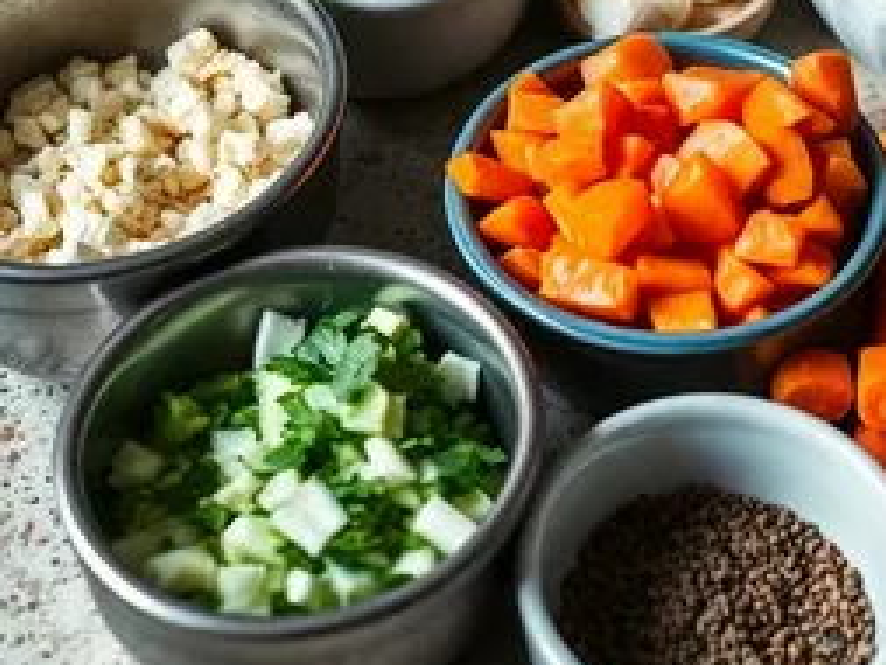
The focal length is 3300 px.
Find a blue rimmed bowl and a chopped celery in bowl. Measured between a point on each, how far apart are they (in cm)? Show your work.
Blue rimmed bowl: pixel (642, 351), depth ≈ 103.9 cm
Chopped celery in bowl: pixel (306, 470), depth ≈ 101.1 cm
Gap in the image plane ≈ 10.8 cm
Depth gap = 103.9 − 101.1 = 2.8 cm
Distance = √(gap in the image plane² + depth gap²) = √(10.8² + 2.8²) = 11.2 cm
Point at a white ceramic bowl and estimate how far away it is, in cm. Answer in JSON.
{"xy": [761, 474], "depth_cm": 104.1}
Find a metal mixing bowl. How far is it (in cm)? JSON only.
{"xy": [295, 642], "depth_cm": 94.7}
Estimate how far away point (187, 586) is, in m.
0.980
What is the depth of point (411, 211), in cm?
116.5
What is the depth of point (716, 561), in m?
1.024
